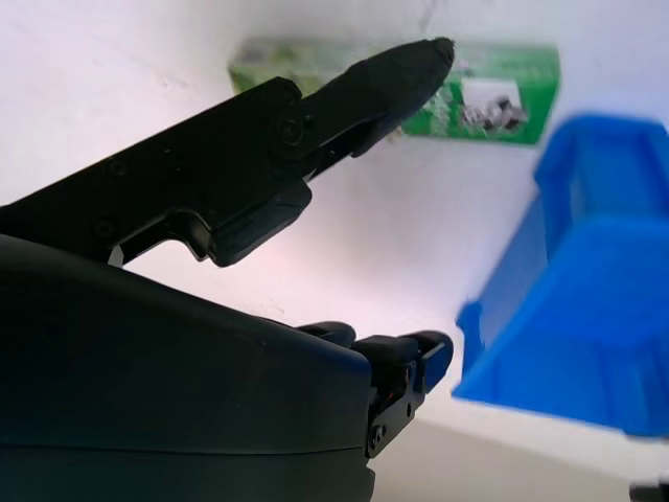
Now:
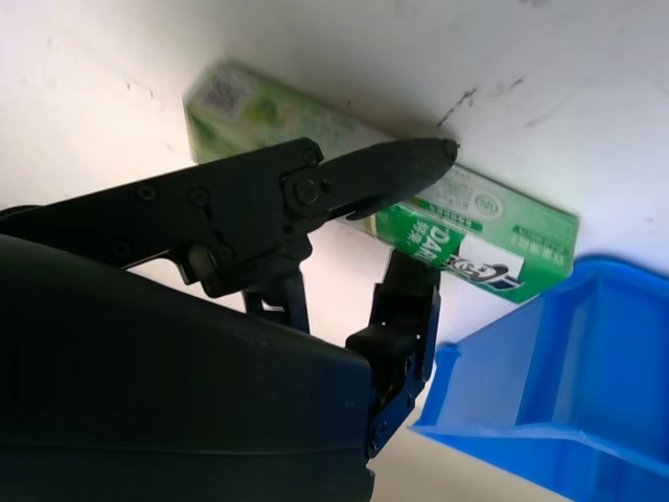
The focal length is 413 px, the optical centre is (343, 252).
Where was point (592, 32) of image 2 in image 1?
out of view
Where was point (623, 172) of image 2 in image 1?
[549, 28]
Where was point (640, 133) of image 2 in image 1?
out of view
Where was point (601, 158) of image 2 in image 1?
[531, 21]
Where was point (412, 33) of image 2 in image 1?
out of view
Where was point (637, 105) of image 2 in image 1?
out of view
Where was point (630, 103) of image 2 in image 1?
out of view
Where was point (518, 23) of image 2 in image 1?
out of view
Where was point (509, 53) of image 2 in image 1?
out of view
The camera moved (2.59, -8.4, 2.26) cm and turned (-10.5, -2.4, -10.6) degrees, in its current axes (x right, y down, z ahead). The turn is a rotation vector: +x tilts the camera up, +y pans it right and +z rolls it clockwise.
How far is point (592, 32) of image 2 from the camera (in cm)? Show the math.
Same point in image 1: out of view, so can't triangulate
Depth ≈ 10.5 cm
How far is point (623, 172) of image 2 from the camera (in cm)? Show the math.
Same point in image 1: (549, 28)
Lens distortion: small
Without the rotation = (549, 28) rotated by (10.5, 2.4, 10.6) degrees = (649, -37)
Shift in y = -37 - 172 = -209 px
Pixels from centre = -37 - 252 = -289 px
Depth = (focal length × move down - pixels from centre × move ahead) / shift = (413 × (-8.4) - (-289) × 2.26) / (-209) = (-3469.2 - (-653.14)) / (-209) = -2816.06 / (-209) = 13.5 cm
